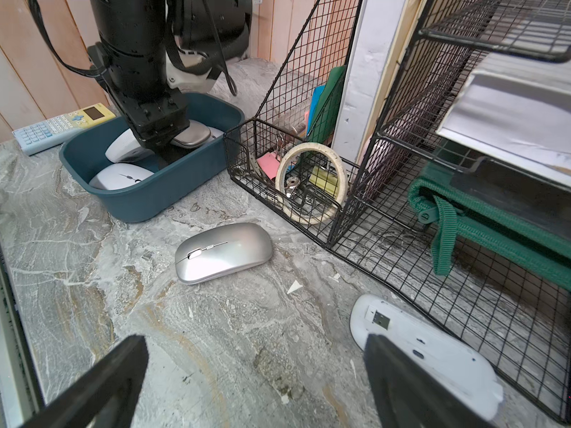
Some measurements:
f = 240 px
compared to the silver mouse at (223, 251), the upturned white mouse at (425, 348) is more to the right in this shot.
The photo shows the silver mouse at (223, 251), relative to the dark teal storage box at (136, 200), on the right.
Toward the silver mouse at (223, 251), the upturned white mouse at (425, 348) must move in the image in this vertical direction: up.
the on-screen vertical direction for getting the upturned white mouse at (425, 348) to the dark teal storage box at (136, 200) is up
